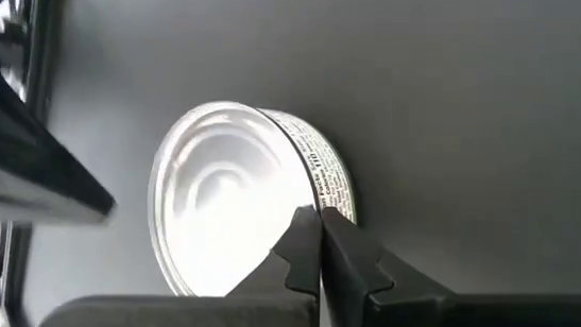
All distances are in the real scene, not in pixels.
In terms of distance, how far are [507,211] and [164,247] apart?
13.5 cm

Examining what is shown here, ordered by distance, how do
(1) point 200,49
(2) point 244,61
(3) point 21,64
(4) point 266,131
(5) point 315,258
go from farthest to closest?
(3) point 21,64 → (1) point 200,49 → (2) point 244,61 → (4) point 266,131 → (5) point 315,258

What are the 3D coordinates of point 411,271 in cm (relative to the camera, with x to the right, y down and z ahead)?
(2.3, 2.0, 6.4)

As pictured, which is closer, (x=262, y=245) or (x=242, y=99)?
(x=262, y=245)

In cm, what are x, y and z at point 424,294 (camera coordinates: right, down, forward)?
(2.2, 2.1, 5.5)

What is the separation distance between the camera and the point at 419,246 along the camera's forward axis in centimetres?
11.9

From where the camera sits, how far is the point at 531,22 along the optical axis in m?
0.095

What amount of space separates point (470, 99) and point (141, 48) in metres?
0.223

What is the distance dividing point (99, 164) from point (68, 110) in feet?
0.308

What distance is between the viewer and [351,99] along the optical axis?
0.134 meters

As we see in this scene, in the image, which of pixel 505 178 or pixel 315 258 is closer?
pixel 315 258

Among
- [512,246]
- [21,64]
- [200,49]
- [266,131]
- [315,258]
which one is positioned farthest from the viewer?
[21,64]

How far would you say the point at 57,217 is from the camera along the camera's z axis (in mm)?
149

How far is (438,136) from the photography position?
0.113 meters

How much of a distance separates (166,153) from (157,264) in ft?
0.401

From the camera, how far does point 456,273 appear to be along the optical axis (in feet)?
0.365

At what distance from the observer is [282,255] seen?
0.068 m

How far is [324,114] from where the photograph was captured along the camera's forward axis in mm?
143

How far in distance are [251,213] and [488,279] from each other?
0.084 meters

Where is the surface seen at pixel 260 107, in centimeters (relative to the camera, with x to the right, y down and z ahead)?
(-1.4, -2.7, 16.8)

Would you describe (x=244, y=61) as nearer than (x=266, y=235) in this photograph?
No

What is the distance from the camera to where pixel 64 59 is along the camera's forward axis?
0.355m
